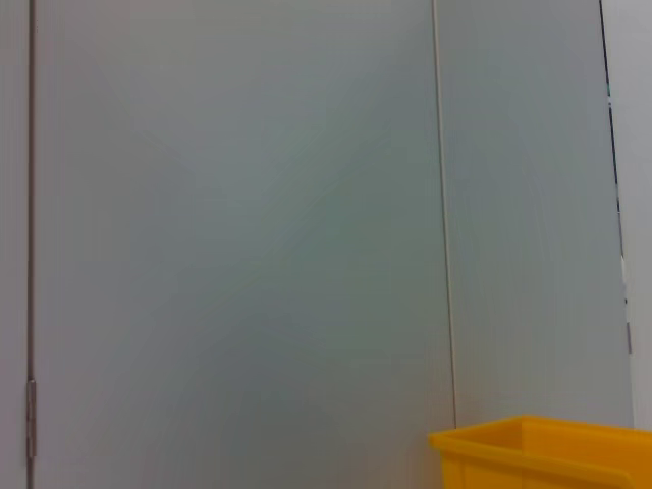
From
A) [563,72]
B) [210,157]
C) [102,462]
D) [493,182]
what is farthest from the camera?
[563,72]

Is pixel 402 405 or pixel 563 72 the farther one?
pixel 563 72

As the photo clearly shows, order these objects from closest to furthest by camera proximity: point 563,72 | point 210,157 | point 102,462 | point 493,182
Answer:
point 102,462 → point 210,157 → point 493,182 → point 563,72

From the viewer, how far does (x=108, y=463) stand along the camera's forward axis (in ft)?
1.303

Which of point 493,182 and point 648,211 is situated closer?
point 493,182

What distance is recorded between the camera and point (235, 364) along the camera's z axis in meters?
0.464

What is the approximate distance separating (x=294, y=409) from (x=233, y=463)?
2.57 inches

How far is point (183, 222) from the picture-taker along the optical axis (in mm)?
448

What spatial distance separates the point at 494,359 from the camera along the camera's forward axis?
67.8 cm

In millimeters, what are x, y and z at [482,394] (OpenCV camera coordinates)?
(172, 156, 658)

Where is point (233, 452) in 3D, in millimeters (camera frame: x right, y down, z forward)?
(-62, 151, 456)

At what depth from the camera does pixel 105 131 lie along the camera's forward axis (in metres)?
0.417

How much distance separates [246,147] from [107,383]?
0.204 m

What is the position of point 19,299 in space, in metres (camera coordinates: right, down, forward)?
(-0.177, 0.031, 0.372)

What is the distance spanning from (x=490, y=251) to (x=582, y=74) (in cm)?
35.6

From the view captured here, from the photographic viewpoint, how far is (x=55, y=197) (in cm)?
39.1

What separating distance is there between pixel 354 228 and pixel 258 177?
4.31 inches

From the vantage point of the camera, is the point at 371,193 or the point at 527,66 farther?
the point at 527,66

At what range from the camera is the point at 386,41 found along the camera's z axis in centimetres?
61.3

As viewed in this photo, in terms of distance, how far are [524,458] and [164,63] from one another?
405 mm

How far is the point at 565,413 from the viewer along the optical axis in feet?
2.508

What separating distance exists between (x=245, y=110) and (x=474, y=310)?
1.089 ft

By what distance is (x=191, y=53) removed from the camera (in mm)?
465
